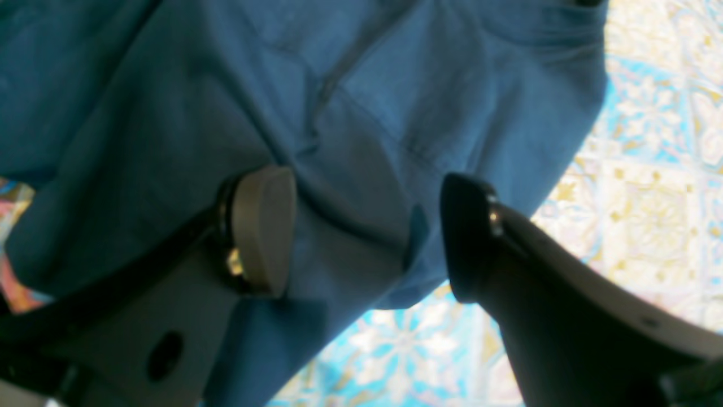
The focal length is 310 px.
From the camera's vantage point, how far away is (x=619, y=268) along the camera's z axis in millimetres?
213

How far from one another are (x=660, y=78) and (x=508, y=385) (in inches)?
10.33

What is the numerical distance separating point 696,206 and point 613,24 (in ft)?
0.509

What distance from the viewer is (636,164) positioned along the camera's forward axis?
22.8cm

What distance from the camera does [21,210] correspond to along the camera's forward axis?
153 mm

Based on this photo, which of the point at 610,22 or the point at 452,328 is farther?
the point at 610,22

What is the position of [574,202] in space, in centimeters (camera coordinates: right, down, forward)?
(14.8, -0.1, 21.4)

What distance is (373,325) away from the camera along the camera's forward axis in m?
0.179

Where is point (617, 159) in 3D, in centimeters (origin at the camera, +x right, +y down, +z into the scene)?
(18.7, -3.3, 22.5)

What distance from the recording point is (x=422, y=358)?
182 mm

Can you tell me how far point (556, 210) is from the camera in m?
0.210

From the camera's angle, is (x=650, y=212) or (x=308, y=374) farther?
(x=650, y=212)

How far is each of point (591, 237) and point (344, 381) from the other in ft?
0.619

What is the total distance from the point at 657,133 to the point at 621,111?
35mm

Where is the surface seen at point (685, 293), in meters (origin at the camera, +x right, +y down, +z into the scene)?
(0.235, 0.065, 0.221)

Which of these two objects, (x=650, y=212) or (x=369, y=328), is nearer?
(x=369, y=328)

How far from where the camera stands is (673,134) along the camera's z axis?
0.778ft

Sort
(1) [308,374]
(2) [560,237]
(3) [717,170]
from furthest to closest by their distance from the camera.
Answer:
1. (3) [717,170]
2. (2) [560,237]
3. (1) [308,374]

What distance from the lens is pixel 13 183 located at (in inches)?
6.01

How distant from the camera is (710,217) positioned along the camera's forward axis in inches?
9.19

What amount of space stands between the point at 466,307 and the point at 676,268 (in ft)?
0.550

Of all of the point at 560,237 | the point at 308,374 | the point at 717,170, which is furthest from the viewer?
the point at 717,170

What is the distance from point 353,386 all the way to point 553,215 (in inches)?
6.62
